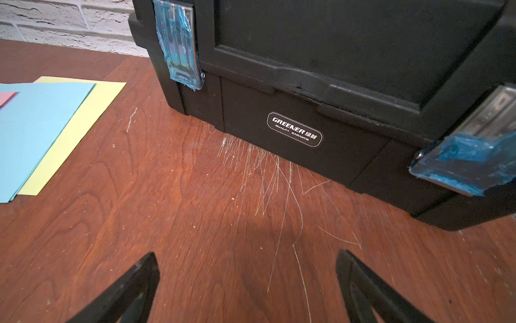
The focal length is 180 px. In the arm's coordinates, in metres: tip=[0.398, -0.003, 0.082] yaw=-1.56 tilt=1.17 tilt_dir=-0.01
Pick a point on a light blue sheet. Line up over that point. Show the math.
Light blue sheet: pixel (36, 115)
Going straight down, the gripper lands at: (244, 284)
Error right in the picture ≈ -0.299 m
Error up in the picture ≈ 0.183 m
Picture right, in the arm's axes = (cos(yaw), sin(yaw)) = (cos(-1.56), sin(-1.56)) = (0.011, -1.000)
Picture up, in the arm's axes = (-sin(yaw), cos(yaw)) = (1.000, 0.011)
Move = error right * picture right + error up * picture up = -0.299 * (0.011, -1.000) + 0.183 * (1.000, 0.011) = (0.180, 0.301) m
Goal = tip + move = (0.398, -0.003) + (0.180, 0.301) = (0.578, 0.298) m
Length of the move = sqrt(0.180^2 + 0.301^2) = 0.351 m
Lined up already (within 0.02 m)? 0.351 >= 0.02, so no
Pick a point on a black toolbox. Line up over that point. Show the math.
Black toolbox: pixel (369, 74)
Going straight down, the gripper lands at: (244, 284)
Error right in the picture ≈ 0.084 m
Error up in the picture ≈ 0.106 m
Picture right, in the arm's axes = (cos(yaw), sin(yaw)) = (cos(-1.56), sin(-1.56)) = (0.011, -1.000)
Picture up, in the arm's axes = (-sin(yaw), cos(yaw)) = (1.000, 0.011)
Move = error right * picture right + error up * picture up = 0.084 * (0.011, -1.000) + 0.106 * (1.000, 0.011) = (0.107, -0.083) m
Goal = tip + move = (0.398, -0.003) + (0.107, -0.083) = (0.505, -0.086) m
Length of the move = sqrt(0.107^2 + (-0.083)^2) = 0.135 m
Lined up already (within 0.02 m)? 0.135 >= 0.02, so no
